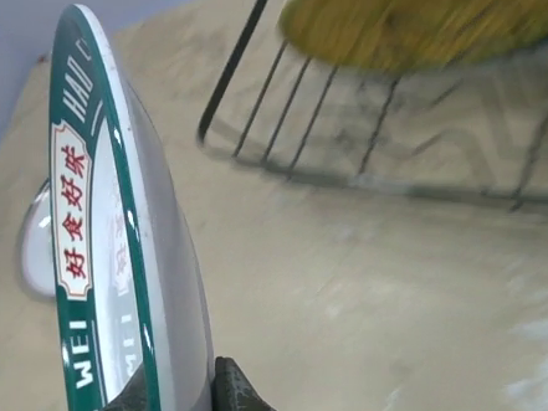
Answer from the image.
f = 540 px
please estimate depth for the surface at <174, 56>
65.8 cm
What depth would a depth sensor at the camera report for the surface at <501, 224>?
36.7 cm
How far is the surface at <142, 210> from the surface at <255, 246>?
37.1 cm
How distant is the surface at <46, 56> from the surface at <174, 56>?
34.8 cm
